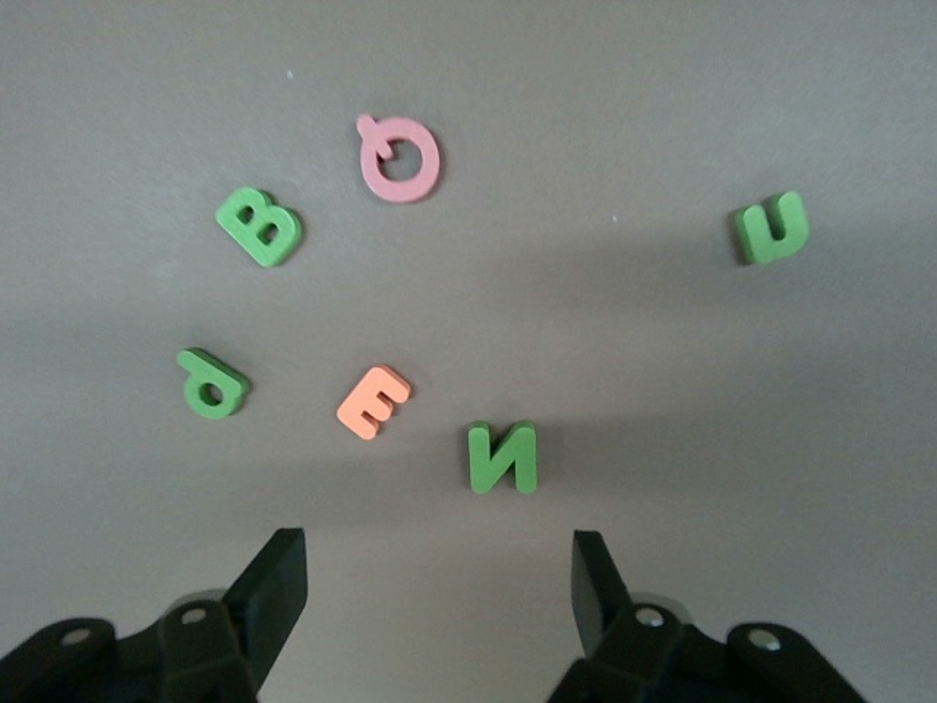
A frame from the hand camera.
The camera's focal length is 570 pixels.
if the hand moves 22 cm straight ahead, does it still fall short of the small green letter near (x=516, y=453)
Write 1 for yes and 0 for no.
0
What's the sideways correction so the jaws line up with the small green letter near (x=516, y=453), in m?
Just about 0.029 m to the right.
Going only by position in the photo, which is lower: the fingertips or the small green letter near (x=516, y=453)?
The fingertips are lower in the photo.
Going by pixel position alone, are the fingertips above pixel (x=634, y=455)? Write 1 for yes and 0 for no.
0.
